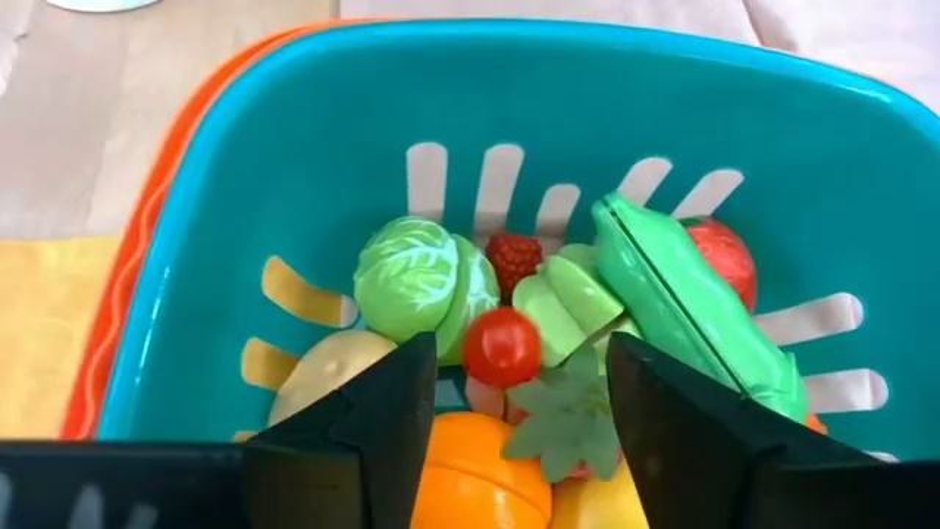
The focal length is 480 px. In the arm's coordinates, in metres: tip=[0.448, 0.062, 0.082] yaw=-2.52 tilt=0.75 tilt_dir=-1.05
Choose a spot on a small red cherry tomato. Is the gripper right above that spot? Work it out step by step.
Small red cherry tomato: pixel (501, 348)
Going straight down, the gripper lands at: (497, 382)
Offset right in the image ≈ 0.001 m
Offset up in the image ≈ 0.009 m
Image right, in the arm's axes = (cos(yaw), sin(yaw)) = (cos(-2.52), sin(-2.52)) = (-0.813, -0.582)
Image up, in the arm's axes = (-sin(yaw), cos(yaw)) = (0.582, -0.813)
Move = offset right × image right + offset up × image up = 0.001 × (-0.813, -0.582) + 0.009 × (0.582, -0.813) = (0.004, -0.008) m
Target = tip + move = (0.448, 0.062) + (0.004, -0.008) = (0.452, 0.054) m
Distance to move = √(0.004² + (-0.008)²) = 0.009 m
Lined up (within 0.02 m)? 0.009 < 0.02, so yes
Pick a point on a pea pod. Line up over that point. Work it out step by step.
Pea pod: pixel (691, 312)
Going straight down, the gripper lands at: (497, 382)
Offset right in the image ≈ 0.060 m
Offset up in the image ≈ 0.020 m
Image right, in the arm's axes = (cos(yaw), sin(yaw)) = (cos(-2.52), sin(-2.52)) = (-0.813, -0.582)
Image up, in the arm's axes = (-sin(yaw), cos(yaw)) = (0.582, -0.813)
Move = offset right × image right + offset up × image up = 0.060 × (-0.813, -0.582) + 0.020 × (0.582, -0.813) = (-0.037, -0.051) m
Target = tip + move = (0.448, 0.062) + (-0.037, -0.051) = (0.411, 0.011) m
Distance to move = √((-0.037)² + (-0.051)²) = 0.063 m
Lined up already (within 0.02 m)? 0.063 ≥ 0.02, so no
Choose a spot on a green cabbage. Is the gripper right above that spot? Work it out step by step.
Green cabbage: pixel (409, 276)
Going straight down, the gripper lands at: (497, 382)
Offset right in the image ≈ -0.029 m
Offset up in the image ≈ 0.035 m
Image right, in the arm's axes = (cos(yaw), sin(yaw)) = (cos(-2.52), sin(-2.52)) = (-0.813, -0.582)
Image up, in the arm's axes = (-sin(yaw), cos(yaw)) = (0.582, -0.813)
Move = offset right × image right + offset up × image up = -0.029 × (-0.813, -0.582) + 0.035 × (0.582, -0.813) = (0.044, -0.012) m
Target = tip + move = (0.448, 0.062) + (0.044, -0.012) = (0.492, 0.050) m
Distance to move = √(0.044² + (-0.012)²) = 0.046 m
Lined up (within 0.02 m)? 0.046 ≥ 0.02, so no
